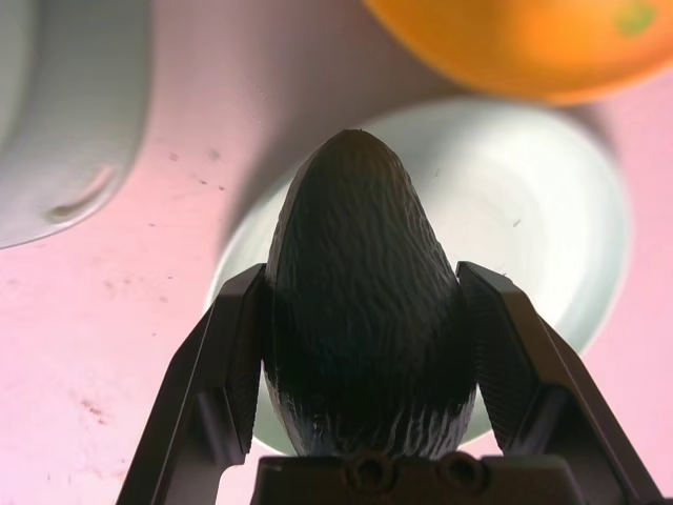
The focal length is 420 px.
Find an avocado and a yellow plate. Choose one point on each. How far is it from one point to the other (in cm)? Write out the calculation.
Avocado: pixel (368, 346), depth ≈ 8.5 cm
Yellow plate: pixel (552, 52), depth ≈ 14.5 cm
Difference in the image plane ≈ 11.5 cm
Depth difference = 14.5 − 8.5 = 6.0 cm
Straight-line distance = √(difference in the image plane² + depth difference²) = √(11.5² + 6.0²) = 13.0 cm
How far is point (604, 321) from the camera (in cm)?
21.5
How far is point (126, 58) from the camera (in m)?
0.131
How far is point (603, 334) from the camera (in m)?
0.242
